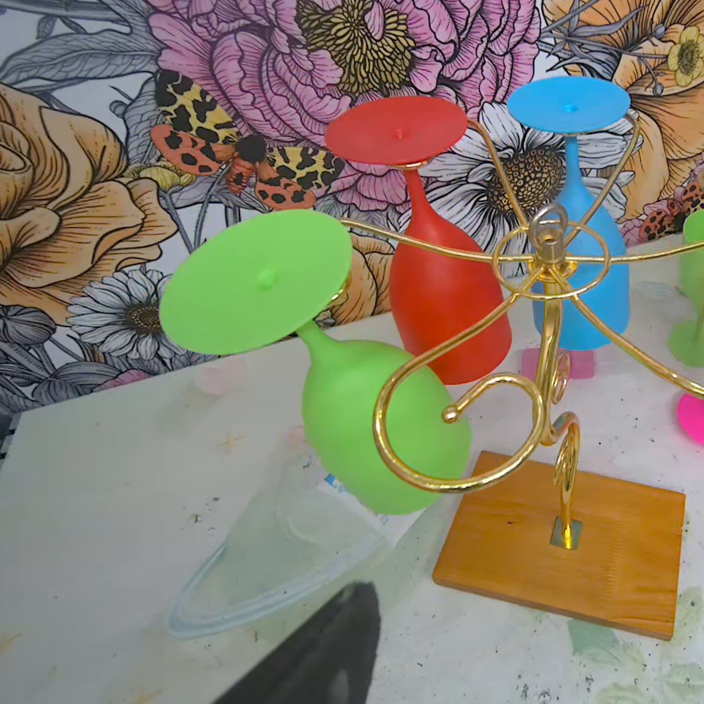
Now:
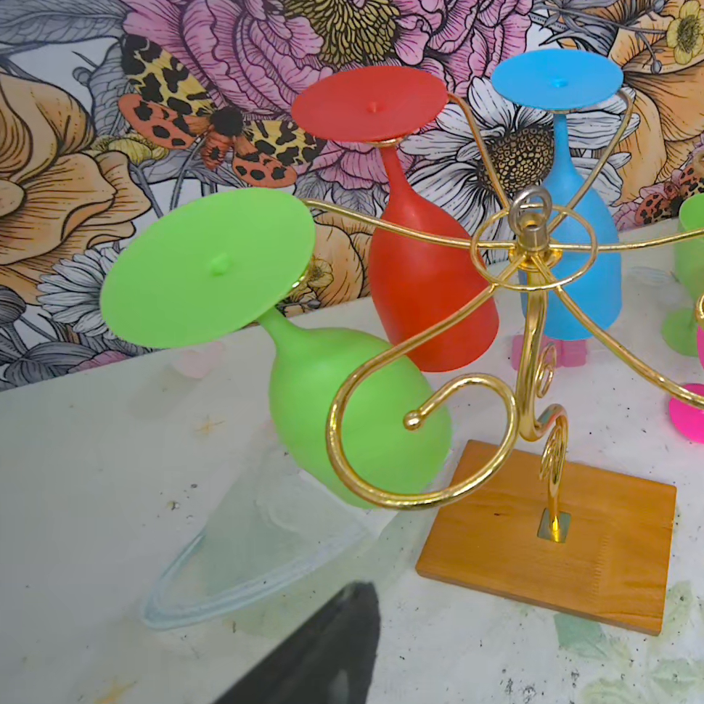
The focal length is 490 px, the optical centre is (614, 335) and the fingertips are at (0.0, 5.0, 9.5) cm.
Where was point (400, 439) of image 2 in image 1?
[438, 433]
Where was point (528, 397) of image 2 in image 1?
[546, 402]
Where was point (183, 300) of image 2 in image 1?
[234, 311]
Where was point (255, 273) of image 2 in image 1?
[298, 287]
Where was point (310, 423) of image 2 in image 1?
[342, 428]
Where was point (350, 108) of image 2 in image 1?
[378, 134]
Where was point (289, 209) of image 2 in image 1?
[329, 227]
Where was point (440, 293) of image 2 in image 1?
[460, 306]
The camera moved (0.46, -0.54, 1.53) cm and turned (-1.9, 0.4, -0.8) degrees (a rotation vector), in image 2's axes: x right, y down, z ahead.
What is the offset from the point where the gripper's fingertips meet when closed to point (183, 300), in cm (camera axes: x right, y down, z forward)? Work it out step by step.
Match in image 1: (234, 311)
Lens distortion: small
Corrected for the turn = (234, 311) rotated by (1.9, -0.4, 0.8) degrees = (228, 289)
Disparity in x = 228 − 183 = 45 px
Pixels from centre = 228 − 614 = -386 px
Depth = (focal length × move right − pixels from centre × move ahead) ÷ disparity = (490 × 0.46 − (-386) × 1.53) ÷ 45 = (225.4 − (-590.58)) ÷ 45 = 815.98 ÷ 45 = 18.1 cm
Right of the camera = (x − centre x) × depth ÷ focal length = (183 − 614) × 18.1 ÷ 490 = -15.9 cm
Down from the camera = (y − centre y) × depth ÷ focal length = (300 − 335) × 18.1 ÷ 490 = -1.3 cm
Offset = (right, down, depth) − fingertips = (-15.9, -1.3, 18.1) − (0.0, 5.0, 9.5) = (-15.9, -6.3, 8.6) cm
Between the fingers? no
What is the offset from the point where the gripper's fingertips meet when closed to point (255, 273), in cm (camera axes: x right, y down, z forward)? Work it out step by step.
Match in image 1: (298, 287)
Lens distortion: small
Corrected for the turn = (298, 287) rotated by (1.9, -0.4, 0.8) degrees = (293, 266)
Disparity in x = 293 − 255 = 38 px
Pixels from centre = 293 − 614 = -321 px
Depth = (focal length × move right − pixels from centre × move ahead) ÷ disparity = (490 × 0.46 − (-321) × 1.53) ÷ 38 = (225.4 − (-491.13)) ÷ 38 = 716.53 ÷ 38 = 18.9 cm
Right of the camera ≈ -13.8 cm
Down from the camera ≈ -2.2 cm
Offset = (right, down, depth) − fingertips = (-13.8, -2.2, 18.9) − (0.0, 5.0, 9.5) = (-13.8, -7.2, 9.4) cm
Between the fingers? no
